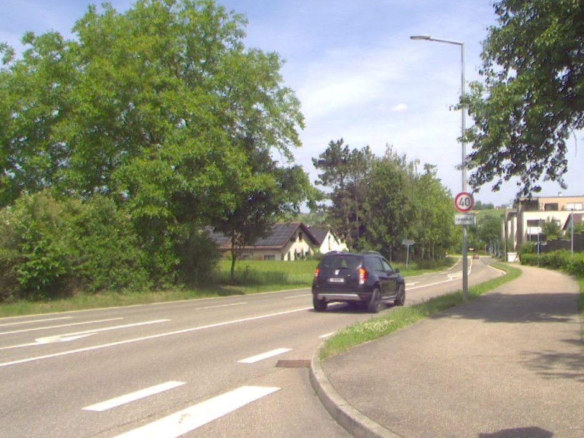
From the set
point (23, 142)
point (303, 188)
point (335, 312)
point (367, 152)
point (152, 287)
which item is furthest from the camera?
point (367, 152)

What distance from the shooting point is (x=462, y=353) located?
8.07 meters

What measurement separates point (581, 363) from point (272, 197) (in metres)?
22.2

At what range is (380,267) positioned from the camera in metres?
17.3

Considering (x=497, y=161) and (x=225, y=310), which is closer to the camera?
(x=497, y=161)

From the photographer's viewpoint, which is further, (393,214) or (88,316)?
(393,214)

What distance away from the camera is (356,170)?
69444mm

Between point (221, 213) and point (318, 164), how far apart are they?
45928 millimetres

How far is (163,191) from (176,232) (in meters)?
2.02

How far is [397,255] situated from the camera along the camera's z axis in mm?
74387

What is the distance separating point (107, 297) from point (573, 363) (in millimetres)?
15872

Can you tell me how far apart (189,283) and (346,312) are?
9.56 metres

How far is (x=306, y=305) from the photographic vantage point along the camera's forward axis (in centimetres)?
1904

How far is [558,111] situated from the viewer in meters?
10.9

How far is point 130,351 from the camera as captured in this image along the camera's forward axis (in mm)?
9888

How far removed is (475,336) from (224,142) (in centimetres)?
1435

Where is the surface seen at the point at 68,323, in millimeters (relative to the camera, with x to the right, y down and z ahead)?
(-4842, 2208, 13892)

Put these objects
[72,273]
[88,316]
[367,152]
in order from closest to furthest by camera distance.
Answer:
1. [88,316]
2. [72,273]
3. [367,152]

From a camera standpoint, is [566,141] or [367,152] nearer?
[566,141]

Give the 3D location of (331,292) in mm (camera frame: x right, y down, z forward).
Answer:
(1048, 1859, 16024)

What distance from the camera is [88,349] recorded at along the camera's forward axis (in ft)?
33.5

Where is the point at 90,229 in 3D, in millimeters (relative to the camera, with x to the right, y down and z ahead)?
(-6439, 345, 20639)

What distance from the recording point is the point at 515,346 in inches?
332
